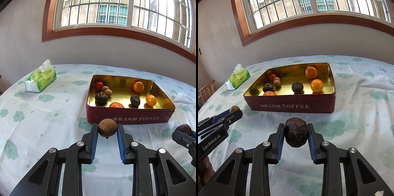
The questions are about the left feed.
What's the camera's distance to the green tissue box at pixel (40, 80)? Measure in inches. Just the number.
12.1
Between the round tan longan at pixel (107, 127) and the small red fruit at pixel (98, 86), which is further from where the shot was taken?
small red fruit
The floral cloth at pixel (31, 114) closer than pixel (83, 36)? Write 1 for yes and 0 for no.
1
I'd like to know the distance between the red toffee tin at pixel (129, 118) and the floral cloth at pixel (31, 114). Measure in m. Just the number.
0.271
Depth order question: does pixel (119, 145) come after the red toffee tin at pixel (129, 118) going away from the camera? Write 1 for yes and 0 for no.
0
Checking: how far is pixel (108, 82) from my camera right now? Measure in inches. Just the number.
13.4
